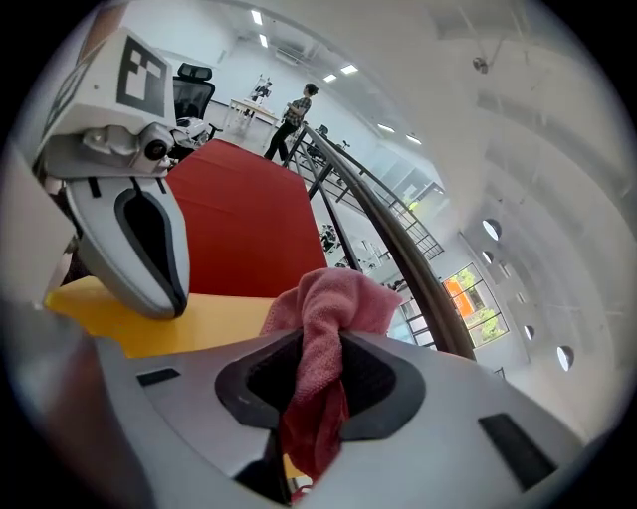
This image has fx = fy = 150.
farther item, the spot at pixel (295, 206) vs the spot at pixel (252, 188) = spot at pixel (295, 206)
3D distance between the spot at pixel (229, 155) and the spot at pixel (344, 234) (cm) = 68.4
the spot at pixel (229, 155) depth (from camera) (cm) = 57.6
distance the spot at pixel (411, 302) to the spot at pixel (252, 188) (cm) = 703.4
